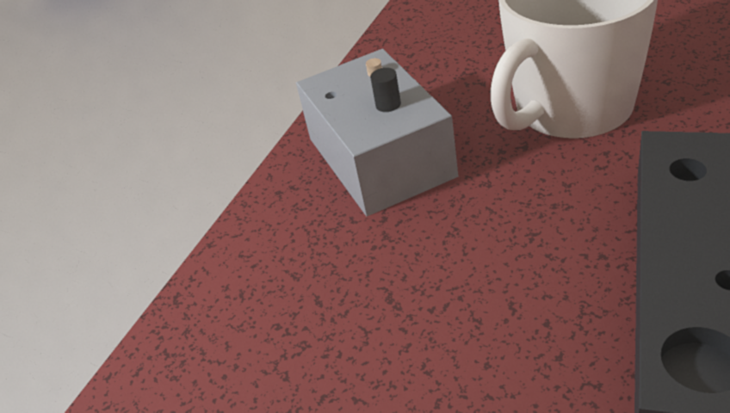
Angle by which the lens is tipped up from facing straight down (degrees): 48 deg
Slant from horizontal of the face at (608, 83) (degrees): 84 deg
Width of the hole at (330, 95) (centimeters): 0.7cm
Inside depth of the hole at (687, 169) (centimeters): 1.2cm
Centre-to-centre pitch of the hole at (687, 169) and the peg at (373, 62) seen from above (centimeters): 17.5cm
